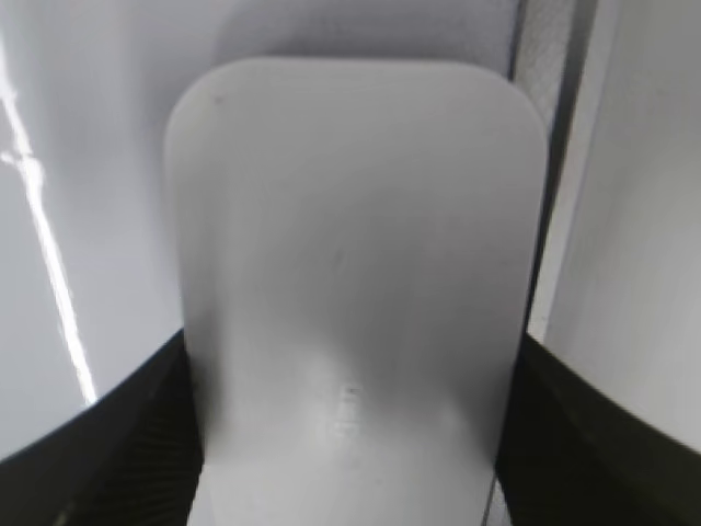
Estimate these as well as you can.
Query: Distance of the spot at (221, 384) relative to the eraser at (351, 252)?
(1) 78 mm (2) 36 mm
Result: 2
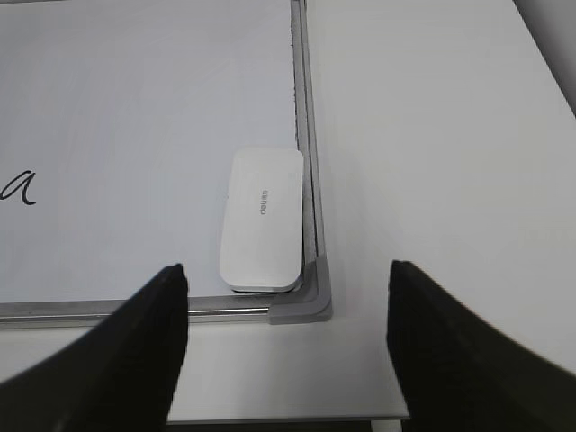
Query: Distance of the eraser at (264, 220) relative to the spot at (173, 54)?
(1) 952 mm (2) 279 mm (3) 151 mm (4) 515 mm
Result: 2
